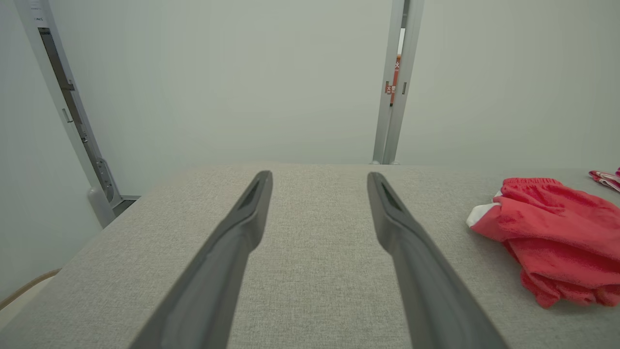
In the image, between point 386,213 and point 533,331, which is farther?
point 533,331

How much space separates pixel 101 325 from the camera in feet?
0.680

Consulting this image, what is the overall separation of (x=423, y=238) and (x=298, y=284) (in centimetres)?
20.4

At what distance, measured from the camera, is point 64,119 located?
0.543 meters

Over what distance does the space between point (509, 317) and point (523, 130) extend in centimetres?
79.0

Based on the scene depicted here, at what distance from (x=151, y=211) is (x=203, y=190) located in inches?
3.25

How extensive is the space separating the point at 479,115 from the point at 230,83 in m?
0.777

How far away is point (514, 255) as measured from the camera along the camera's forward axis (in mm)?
265

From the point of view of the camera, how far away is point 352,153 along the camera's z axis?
80.6cm

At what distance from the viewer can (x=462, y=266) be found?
10.22 inches

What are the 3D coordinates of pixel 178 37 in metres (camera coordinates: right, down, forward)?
(-0.377, -0.371, 0.655)

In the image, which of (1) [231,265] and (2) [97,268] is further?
(2) [97,268]

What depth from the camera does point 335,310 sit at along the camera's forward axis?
221 mm

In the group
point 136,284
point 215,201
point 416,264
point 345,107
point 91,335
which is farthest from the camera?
point 345,107

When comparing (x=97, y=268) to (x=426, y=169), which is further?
(x=426, y=169)

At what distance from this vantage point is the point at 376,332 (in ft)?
0.671

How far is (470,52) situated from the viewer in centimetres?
65.4

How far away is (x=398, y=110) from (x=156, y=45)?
746 millimetres

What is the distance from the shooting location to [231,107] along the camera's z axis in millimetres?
741

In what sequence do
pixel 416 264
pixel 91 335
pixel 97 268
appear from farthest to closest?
pixel 97 268, pixel 91 335, pixel 416 264

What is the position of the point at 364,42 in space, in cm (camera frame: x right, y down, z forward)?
(14.7, -34.8, 65.3)

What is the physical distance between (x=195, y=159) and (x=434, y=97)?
31.88 inches

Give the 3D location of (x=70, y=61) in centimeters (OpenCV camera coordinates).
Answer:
(-73.6, -32.5, 68.1)
